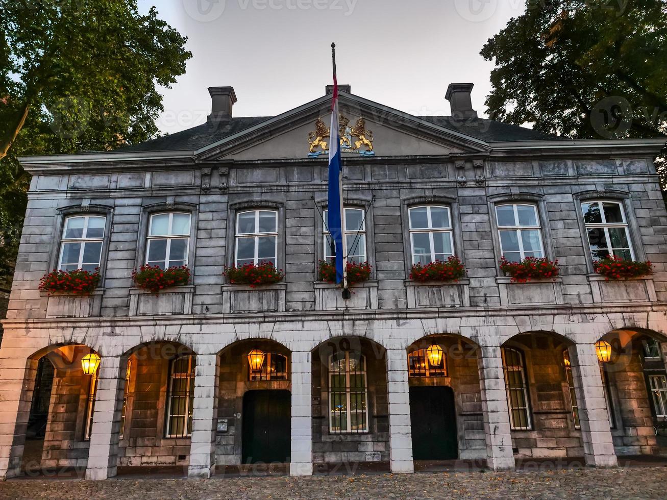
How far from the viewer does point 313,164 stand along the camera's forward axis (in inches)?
464

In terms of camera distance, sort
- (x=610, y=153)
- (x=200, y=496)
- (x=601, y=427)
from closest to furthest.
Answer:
(x=200, y=496), (x=601, y=427), (x=610, y=153)

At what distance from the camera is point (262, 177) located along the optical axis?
11.8 m

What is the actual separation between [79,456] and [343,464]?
263 inches

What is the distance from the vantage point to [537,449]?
11.3 meters

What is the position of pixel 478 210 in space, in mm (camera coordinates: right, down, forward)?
(3695, -995, 11422)

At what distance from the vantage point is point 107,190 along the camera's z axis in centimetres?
1178

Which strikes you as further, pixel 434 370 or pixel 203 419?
pixel 434 370

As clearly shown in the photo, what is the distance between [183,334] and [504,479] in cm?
759

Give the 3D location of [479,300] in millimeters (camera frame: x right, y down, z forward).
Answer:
(3489, 1214, 10711)

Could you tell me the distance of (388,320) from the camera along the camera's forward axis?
1056cm

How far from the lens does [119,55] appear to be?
13750mm

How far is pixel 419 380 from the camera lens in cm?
1191

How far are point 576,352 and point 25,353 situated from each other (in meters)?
12.8

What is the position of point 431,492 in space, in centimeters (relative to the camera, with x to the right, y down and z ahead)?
(177, 437, 809)

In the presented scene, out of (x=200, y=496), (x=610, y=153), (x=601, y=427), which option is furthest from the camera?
(x=610, y=153)

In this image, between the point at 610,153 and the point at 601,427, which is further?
the point at 610,153

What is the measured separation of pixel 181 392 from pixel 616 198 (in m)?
12.5

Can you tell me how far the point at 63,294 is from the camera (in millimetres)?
10789

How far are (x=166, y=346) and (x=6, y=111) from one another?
7.70m

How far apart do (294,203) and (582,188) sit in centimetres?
748

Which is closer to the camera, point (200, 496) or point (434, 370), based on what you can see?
point (200, 496)

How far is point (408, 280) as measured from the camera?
10.8 metres
